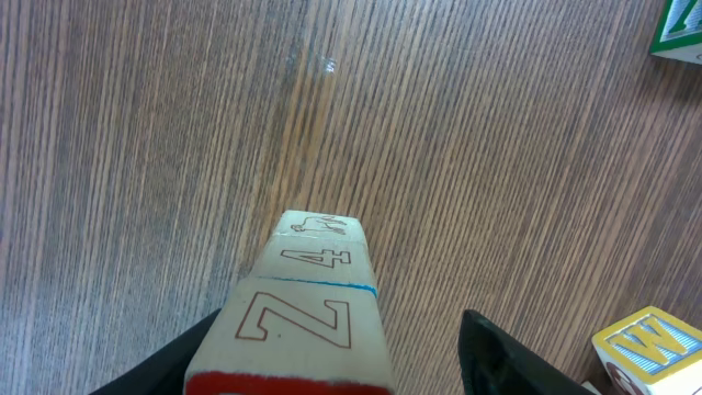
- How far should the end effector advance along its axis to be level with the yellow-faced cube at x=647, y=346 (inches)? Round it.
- 1 inch
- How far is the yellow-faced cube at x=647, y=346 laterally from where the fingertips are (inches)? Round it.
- Right by 5 inches
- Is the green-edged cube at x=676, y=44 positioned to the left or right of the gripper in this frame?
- Right
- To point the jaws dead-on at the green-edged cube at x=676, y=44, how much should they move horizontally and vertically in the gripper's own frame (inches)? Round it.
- Right by 4 inches and up by 3 inches
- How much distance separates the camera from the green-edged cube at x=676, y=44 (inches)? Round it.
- 5 inches
